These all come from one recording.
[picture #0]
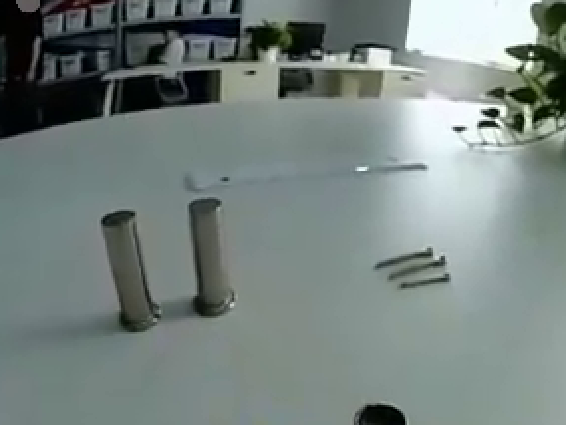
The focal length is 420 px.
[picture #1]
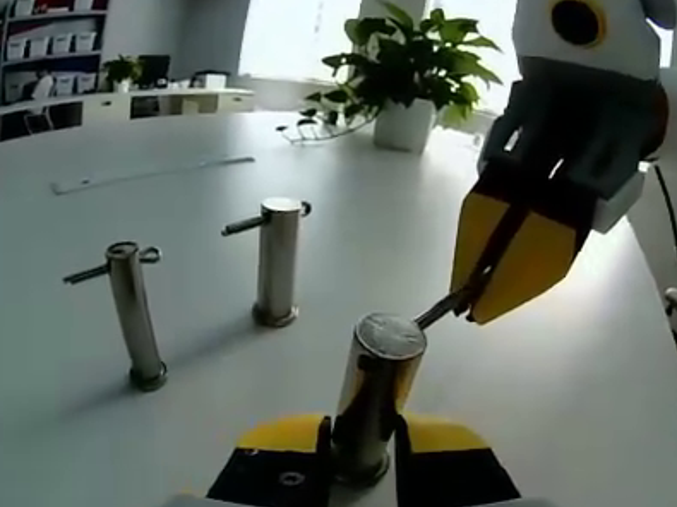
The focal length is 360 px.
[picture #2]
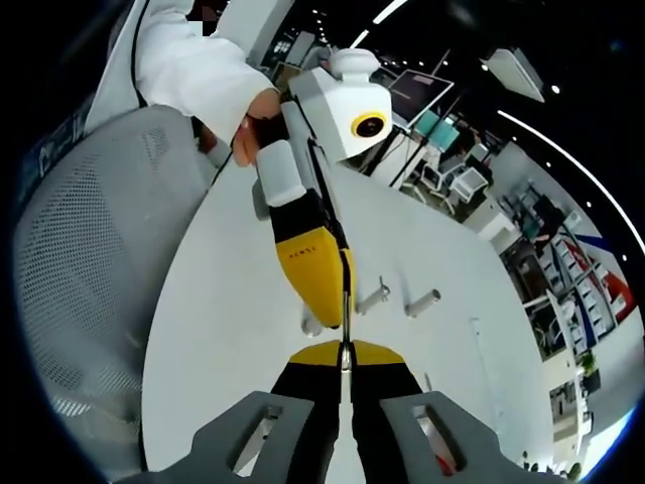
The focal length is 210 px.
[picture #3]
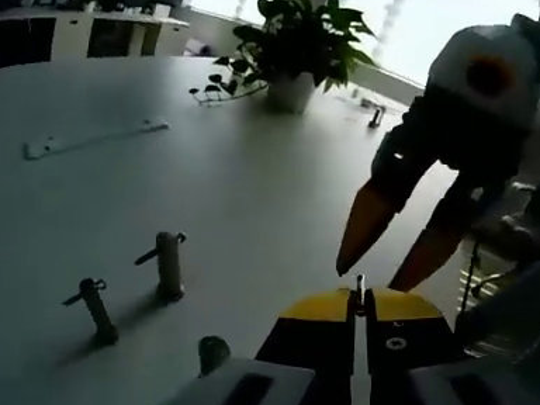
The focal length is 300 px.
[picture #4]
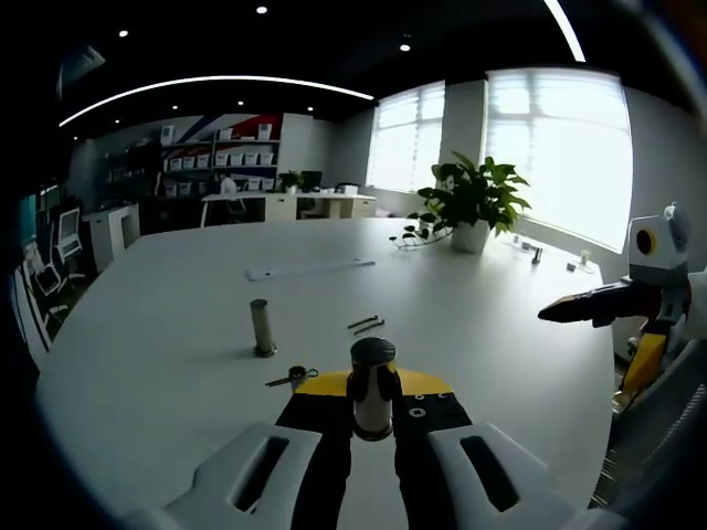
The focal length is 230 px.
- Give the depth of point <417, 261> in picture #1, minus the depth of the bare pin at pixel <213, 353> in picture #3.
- 12.7 cm
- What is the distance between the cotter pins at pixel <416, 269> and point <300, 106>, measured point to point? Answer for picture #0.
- approximately 72.0 cm
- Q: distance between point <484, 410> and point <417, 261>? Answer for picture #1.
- approximately 15.4 cm
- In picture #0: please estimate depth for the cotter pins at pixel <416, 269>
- approximately 28.2 cm
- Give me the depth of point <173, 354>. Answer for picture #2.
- approximately 14.6 cm
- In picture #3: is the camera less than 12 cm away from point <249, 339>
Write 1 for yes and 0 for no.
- 0
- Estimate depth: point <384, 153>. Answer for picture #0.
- approximately 57.0 cm
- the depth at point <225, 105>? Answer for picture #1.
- approximately 303.9 cm
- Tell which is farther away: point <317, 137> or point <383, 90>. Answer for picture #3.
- point <383, 90>
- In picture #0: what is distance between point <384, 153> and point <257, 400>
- approximately 45.2 cm
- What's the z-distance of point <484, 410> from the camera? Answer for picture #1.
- approximately 15.1 cm
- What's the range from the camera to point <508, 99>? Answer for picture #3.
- approximately 11.9 cm
